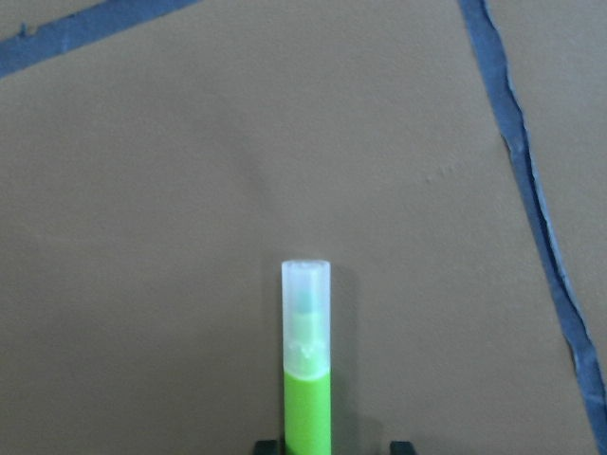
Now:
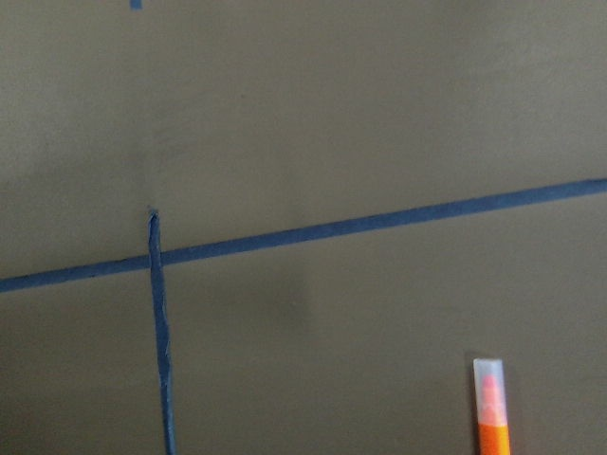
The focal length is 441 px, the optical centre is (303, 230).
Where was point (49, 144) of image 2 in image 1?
out of view
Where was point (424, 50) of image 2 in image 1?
out of view
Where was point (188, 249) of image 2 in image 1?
out of view
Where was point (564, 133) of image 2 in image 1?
out of view
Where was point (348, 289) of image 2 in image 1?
out of view
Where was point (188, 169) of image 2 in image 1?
out of view
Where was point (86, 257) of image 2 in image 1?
out of view
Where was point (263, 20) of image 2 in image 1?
out of view
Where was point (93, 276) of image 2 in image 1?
out of view
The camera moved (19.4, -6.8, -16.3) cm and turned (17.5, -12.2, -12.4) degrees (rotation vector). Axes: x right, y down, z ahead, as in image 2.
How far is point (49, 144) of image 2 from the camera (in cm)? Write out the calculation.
In image 1: out of view, so can't triangulate
Estimated depth ~ 34.3 cm
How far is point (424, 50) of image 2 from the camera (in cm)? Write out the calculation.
In image 1: out of view, so can't triangulate
Estimated depth ~ 31.3 cm
